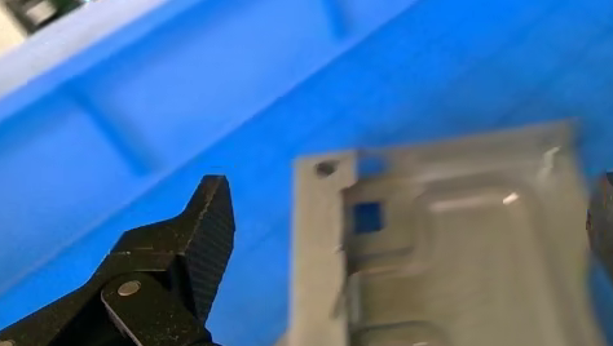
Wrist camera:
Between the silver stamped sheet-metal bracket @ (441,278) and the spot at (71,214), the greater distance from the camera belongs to the spot at (71,214).
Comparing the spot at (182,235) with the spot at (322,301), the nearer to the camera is the spot at (182,235).
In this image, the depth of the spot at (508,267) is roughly 19 cm.
